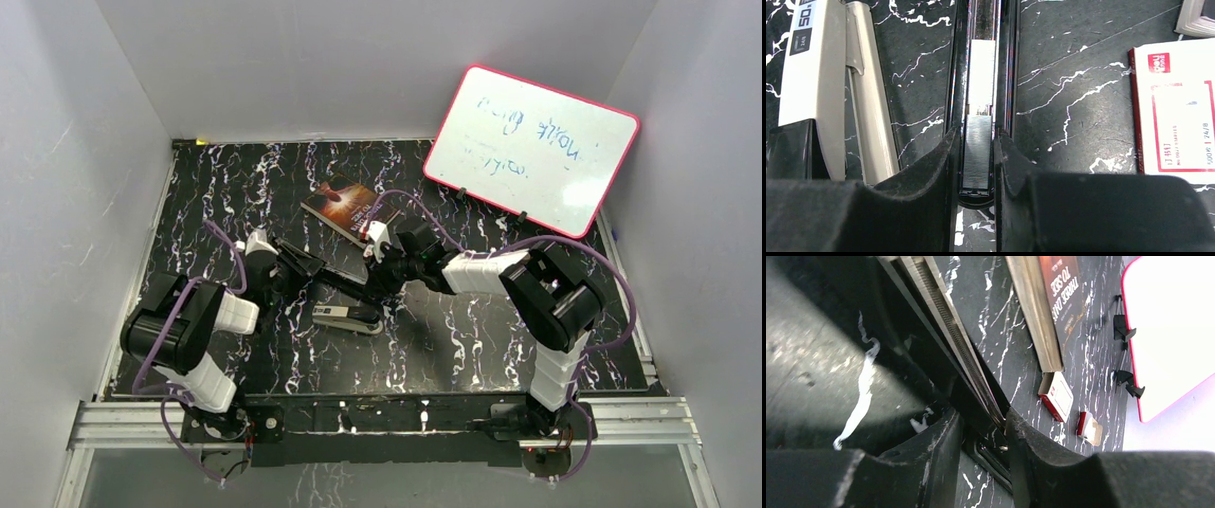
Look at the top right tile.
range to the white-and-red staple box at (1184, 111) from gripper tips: 10.2 cm
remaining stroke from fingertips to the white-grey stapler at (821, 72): 2.0 cm
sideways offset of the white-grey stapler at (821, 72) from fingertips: 7.8 cm left
